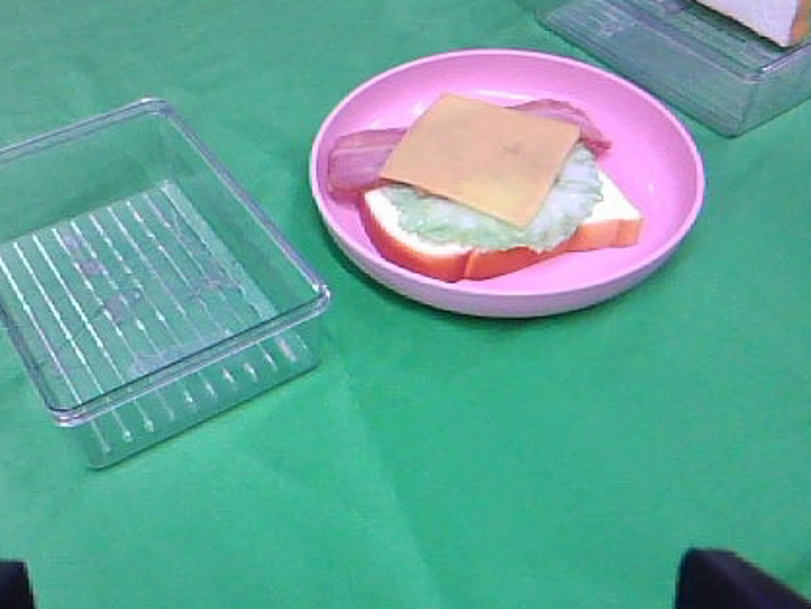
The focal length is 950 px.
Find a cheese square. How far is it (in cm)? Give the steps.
Pixel: (474, 152)
Edge pixels: (411, 127), (555, 179)
Apparent size = √((555 - 411)² + (179 - 127)²) = 153 px
Actual size ≈ 8.6 cm
Depth = focal length · actual size / apparent size = 950 · 8.6 / 153 = 53.4 cm
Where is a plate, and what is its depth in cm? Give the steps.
Pixel: (654, 161)
Edge pixels: (311, 182), (703, 182)
Apparent size = 703 - 311 = 392 px
Actual size ≈ 20.8 cm
Depth = focal length · actual size / apparent size = 950 · 20.8 / 392 = 50.4 cm
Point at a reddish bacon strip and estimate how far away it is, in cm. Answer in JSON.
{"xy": [357, 156], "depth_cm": 53.3}
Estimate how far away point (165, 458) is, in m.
0.436
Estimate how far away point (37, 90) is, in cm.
63.1
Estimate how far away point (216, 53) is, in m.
0.655
